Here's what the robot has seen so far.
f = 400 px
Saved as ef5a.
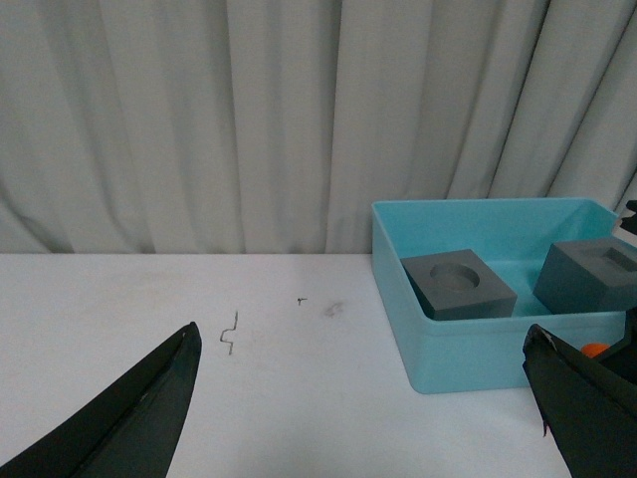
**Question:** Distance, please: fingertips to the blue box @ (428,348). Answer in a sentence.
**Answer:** That's about 27.3 centimeters.

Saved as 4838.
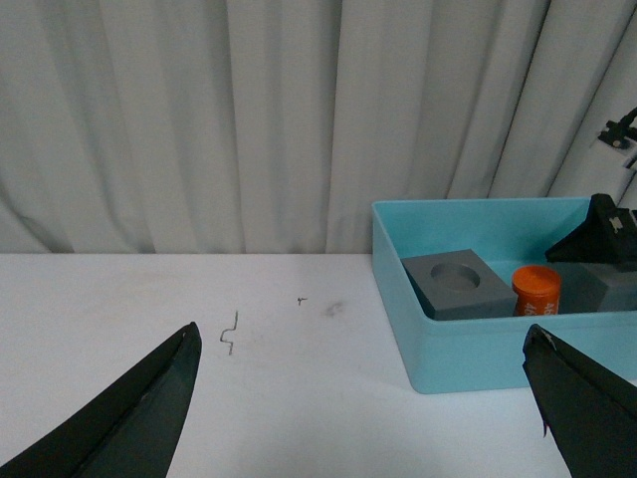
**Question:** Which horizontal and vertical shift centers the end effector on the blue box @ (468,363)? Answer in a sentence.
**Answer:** It needs 12.9 centimeters to the right and 20.7 centimeters down.

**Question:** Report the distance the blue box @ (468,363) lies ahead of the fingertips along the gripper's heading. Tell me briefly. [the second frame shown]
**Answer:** About 18.3 centimeters along the axis.

